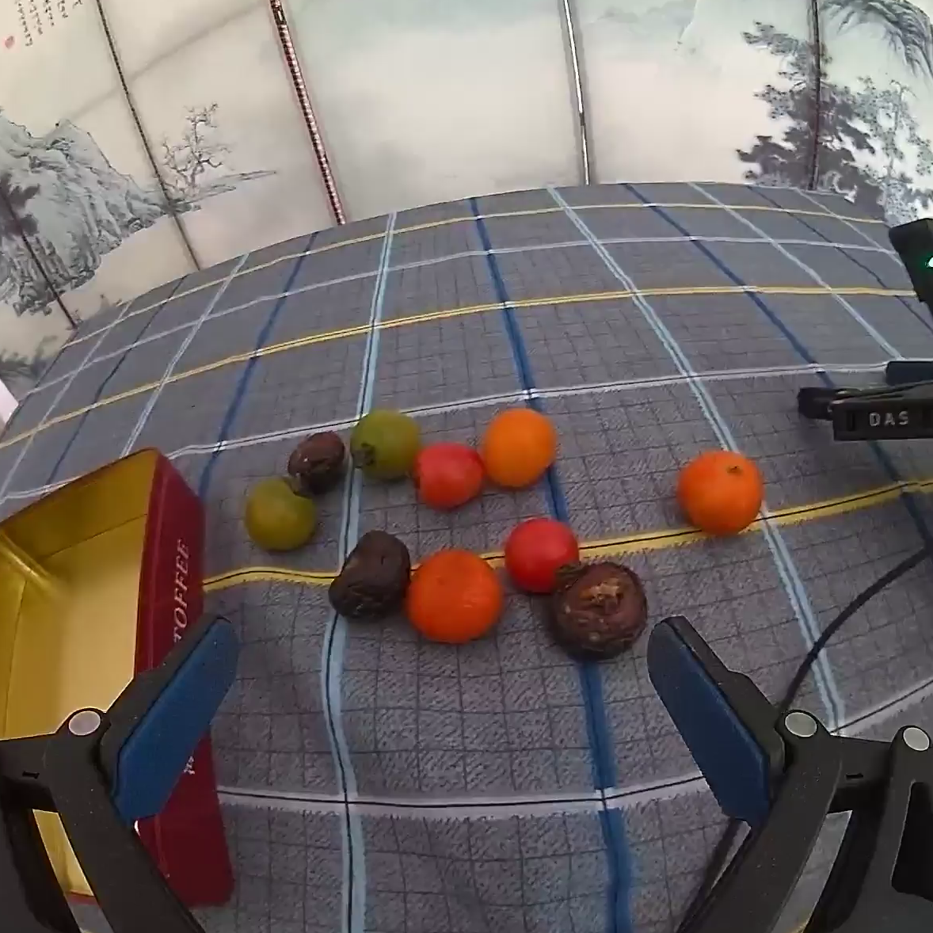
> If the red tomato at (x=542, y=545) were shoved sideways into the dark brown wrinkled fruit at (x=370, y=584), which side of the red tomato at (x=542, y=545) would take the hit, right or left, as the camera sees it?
left
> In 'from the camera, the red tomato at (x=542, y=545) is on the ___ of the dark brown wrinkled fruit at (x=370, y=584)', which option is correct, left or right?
right
